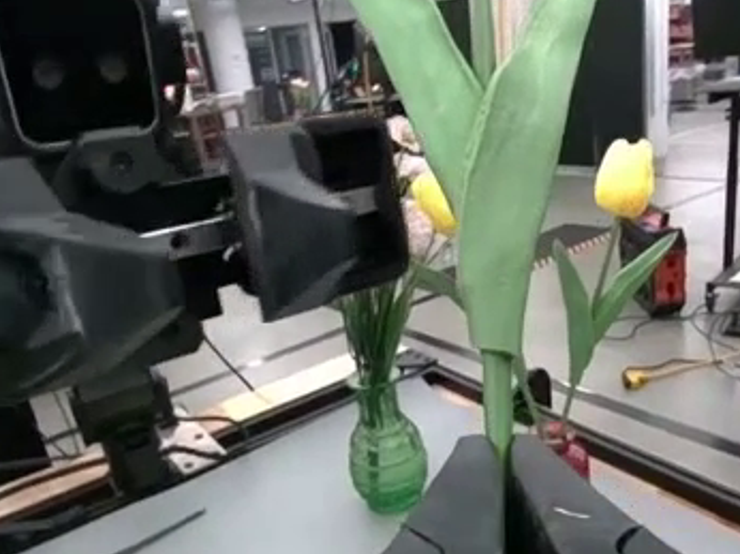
**Question:** If the broad leaf @ x=518, y=133 were pushed directly toward the centre of the photo, which way would it move in the image, left or right?
**Answer:** left

**Question:** Would the green vase @ x=386, y=441 take up less of the picture if it were relocated to the broad leaf @ x=518, y=133's position?
**Answer:** no

**Question:** If this camera image were flipped horizontally twice, which side of the broad leaf @ x=518, y=133 would the green vase @ x=386, y=441 be on: right or left?
**Answer:** left

**Question:** If a scanner read this picture from top to bottom, which of the green vase @ x=386, y=441 or the broad leaf @ x=518, y=133 would get scanned last?
**Answer:** the green vase

**Question:** Which of the green vase @ x=386, y=441 or the broad leaf @ x=518, y=133 survives longer if the picture is cropped downward from its top?
**Answer:** the green vase

